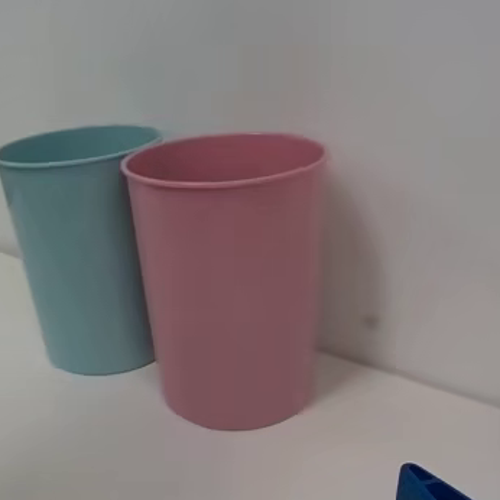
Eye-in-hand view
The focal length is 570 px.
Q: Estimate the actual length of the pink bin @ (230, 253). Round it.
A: About 26 centimetres
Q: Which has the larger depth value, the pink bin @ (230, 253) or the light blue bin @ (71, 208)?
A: The light blue bin
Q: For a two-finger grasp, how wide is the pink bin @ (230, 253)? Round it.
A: About 14 centimetres
